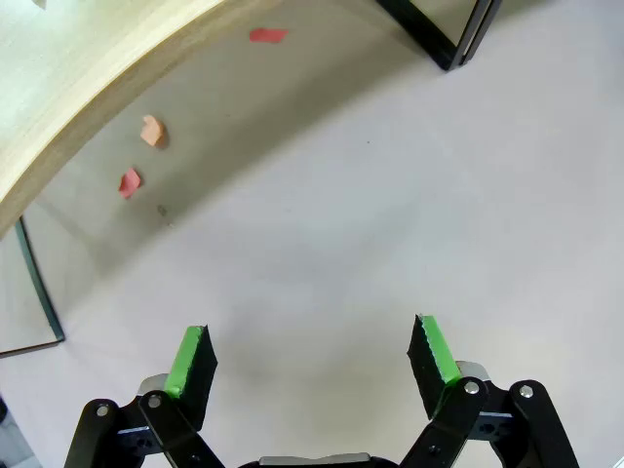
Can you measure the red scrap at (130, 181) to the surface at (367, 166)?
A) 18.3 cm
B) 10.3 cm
A) 18.3 cm
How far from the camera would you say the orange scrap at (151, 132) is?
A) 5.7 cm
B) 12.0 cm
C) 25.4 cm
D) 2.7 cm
C) 25.4 cm
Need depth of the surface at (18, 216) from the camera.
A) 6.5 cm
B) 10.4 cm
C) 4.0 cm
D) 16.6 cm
B) 10.4 cm
